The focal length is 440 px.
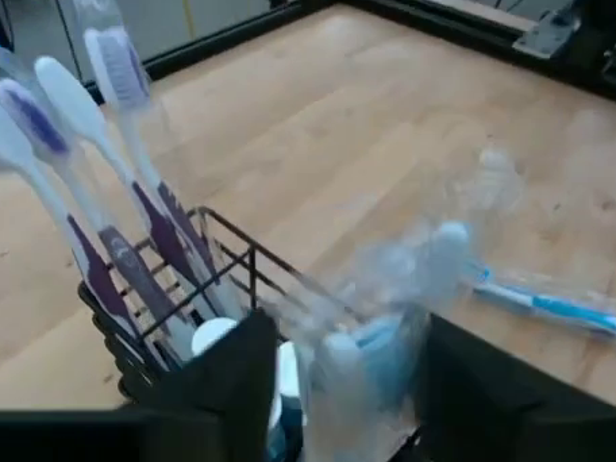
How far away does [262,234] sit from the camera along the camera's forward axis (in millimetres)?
351

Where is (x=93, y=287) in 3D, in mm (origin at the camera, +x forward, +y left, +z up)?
(177, 89, -23)

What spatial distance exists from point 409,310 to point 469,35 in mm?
631

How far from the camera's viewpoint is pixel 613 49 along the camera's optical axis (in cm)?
55.8

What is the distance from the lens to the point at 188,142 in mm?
426

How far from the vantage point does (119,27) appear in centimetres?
15.8

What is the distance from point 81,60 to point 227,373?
8.724ft

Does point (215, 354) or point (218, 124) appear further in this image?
point (218, 124)

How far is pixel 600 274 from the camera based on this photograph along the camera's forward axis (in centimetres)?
35.1

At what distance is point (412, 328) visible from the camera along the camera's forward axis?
0.09 metres

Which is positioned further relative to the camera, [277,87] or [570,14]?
[570,14]

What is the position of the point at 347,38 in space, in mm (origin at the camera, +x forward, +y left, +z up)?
(617, -55, 268)

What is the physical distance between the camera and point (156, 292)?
19.3 centimetres

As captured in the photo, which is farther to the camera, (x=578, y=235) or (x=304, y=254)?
(x=578, y=235)

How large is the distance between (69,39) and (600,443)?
9.613ft

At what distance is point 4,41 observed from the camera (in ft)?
7.07

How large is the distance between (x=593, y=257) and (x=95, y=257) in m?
0.37
